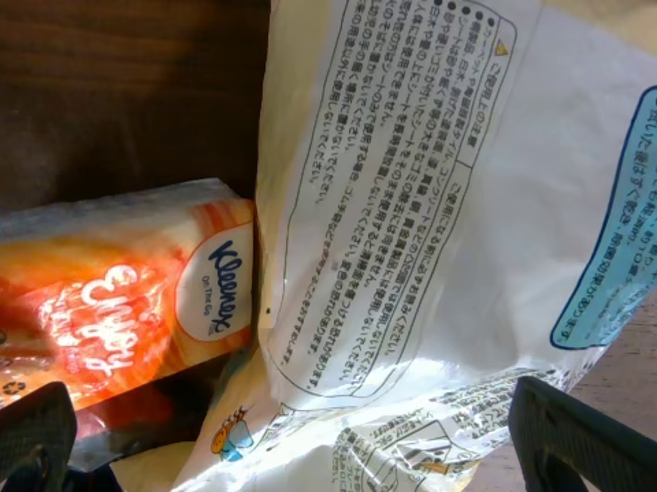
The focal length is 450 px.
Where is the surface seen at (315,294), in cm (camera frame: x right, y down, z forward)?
(-0.3, 1.0, 9.4)

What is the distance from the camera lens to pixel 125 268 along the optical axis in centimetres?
10.1

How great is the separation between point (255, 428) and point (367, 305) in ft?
0.134

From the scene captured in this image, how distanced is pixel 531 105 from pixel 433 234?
1.27 inches

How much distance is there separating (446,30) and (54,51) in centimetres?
10.3

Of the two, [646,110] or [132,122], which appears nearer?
[646,110]

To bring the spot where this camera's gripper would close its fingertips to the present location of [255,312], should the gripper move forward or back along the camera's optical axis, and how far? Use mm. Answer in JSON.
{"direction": "forward", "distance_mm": 46}

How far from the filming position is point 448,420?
135 mm

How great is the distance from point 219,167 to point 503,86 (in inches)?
3.19

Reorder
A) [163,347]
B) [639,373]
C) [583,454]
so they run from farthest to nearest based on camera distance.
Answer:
[639,373] > [163,347] > [583,454]

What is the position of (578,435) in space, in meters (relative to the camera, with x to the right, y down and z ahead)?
(0.041, 0.032, 0.077)

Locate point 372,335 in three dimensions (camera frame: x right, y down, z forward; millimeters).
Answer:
(9, 18, 92)

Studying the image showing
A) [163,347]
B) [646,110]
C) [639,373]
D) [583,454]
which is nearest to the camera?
[583,454]

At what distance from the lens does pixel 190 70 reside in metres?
0.120

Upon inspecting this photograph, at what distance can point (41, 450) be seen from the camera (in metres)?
0.080

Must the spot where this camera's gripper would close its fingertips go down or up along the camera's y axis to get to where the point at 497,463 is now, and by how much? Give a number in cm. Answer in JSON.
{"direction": "down", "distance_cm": 6.5}

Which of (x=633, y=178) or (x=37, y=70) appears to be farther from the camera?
(x=37, y=70)

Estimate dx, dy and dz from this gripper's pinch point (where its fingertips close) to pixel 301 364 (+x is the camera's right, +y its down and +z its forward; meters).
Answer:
(0.002, -0.009, 0.000)

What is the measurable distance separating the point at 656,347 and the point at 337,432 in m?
0.121

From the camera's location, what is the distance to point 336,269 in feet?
0.300

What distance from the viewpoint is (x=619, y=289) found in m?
0.103

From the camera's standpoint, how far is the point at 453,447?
13.7 centimetres

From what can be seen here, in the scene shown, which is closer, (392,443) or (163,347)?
(163,347)

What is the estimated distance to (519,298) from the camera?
96mm

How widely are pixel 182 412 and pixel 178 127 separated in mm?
118

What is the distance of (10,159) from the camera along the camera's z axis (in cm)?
13.1

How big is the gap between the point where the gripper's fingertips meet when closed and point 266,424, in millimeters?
10
